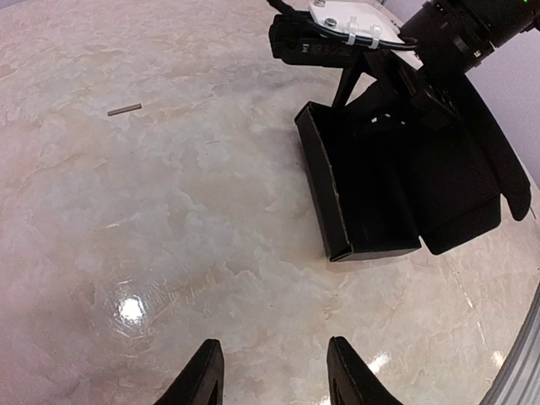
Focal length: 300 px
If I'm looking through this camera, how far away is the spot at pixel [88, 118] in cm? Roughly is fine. 21 cm.
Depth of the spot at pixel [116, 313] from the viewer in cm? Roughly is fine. 16 cm.
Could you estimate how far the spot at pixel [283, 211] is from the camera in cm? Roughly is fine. 23 cm.
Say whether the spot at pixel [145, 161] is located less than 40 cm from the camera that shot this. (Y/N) Y.
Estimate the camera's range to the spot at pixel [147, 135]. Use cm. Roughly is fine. 22 cm.
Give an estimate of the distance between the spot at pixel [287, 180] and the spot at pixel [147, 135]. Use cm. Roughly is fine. 12 cm.
